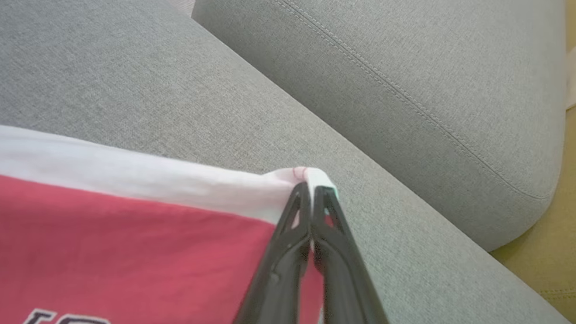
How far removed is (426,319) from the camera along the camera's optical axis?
0.164m

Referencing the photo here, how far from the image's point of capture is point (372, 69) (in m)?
0.332

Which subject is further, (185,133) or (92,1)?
(92,1)

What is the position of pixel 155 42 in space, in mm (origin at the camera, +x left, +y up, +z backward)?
(91, 82, -205)

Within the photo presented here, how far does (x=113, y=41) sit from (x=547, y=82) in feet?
1.897

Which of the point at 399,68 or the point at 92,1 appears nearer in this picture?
the point at 92,1

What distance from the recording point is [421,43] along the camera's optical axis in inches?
13.45

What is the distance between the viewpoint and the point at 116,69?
0.179 metres

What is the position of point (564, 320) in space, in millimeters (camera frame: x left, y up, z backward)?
(-244, -140, -225)

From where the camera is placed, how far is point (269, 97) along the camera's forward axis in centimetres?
22.1

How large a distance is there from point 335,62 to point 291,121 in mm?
163

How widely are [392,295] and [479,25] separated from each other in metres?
0.419

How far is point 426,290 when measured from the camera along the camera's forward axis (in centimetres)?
17.5

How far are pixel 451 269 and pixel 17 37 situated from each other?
0.308 m

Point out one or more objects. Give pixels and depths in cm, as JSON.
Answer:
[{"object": "shorts", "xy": [109, 238], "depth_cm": 12.1}]

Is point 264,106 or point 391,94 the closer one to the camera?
point 264,106

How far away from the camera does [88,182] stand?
0.124 m

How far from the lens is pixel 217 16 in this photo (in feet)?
1.271
